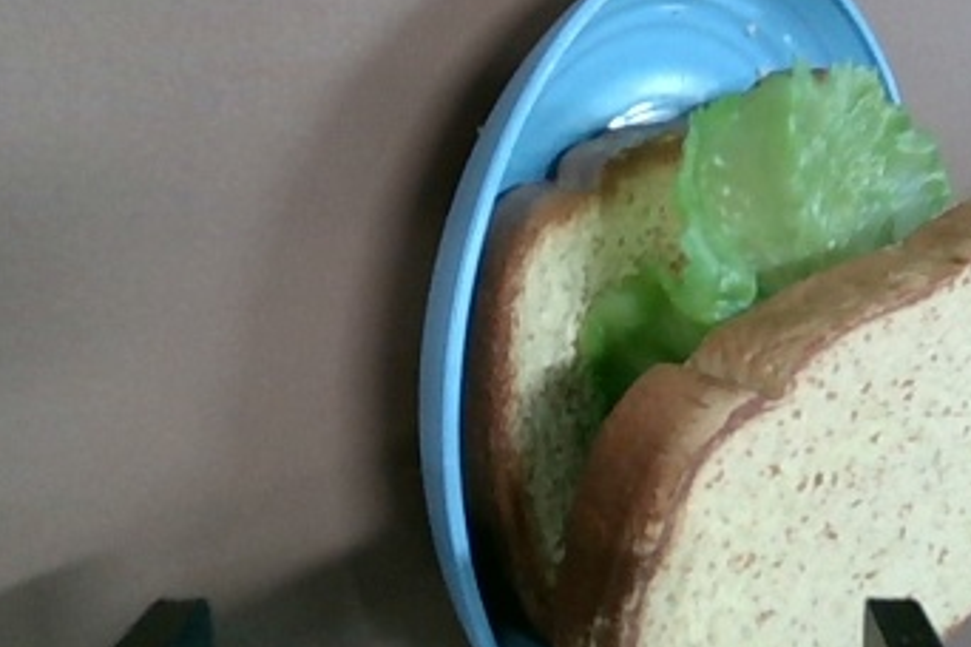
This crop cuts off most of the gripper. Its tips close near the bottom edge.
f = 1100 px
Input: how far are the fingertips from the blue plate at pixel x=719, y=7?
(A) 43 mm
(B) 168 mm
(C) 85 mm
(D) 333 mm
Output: B
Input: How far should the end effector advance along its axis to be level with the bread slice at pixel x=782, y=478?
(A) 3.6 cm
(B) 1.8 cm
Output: A
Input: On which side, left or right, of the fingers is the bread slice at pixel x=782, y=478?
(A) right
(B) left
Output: A
